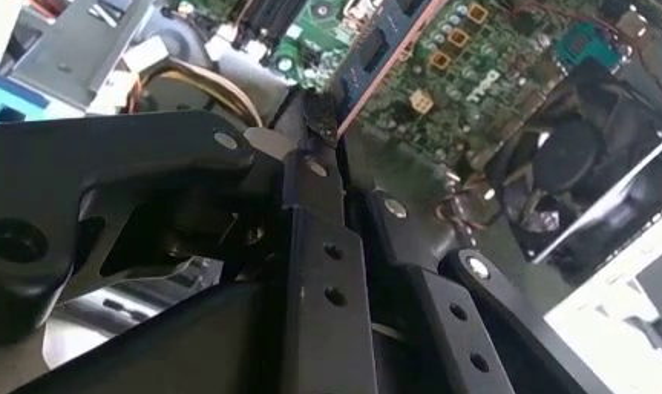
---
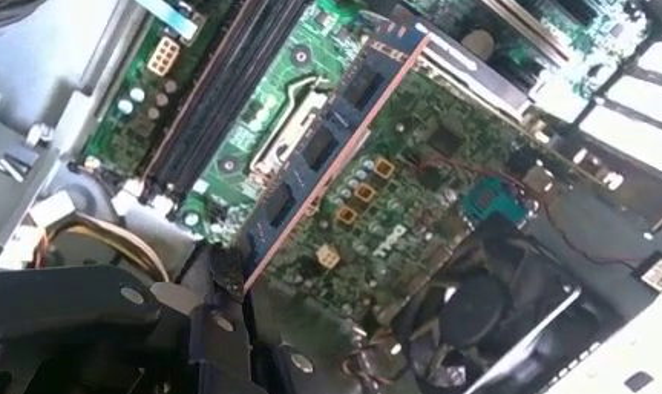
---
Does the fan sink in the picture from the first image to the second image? yes
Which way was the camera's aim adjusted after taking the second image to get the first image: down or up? down
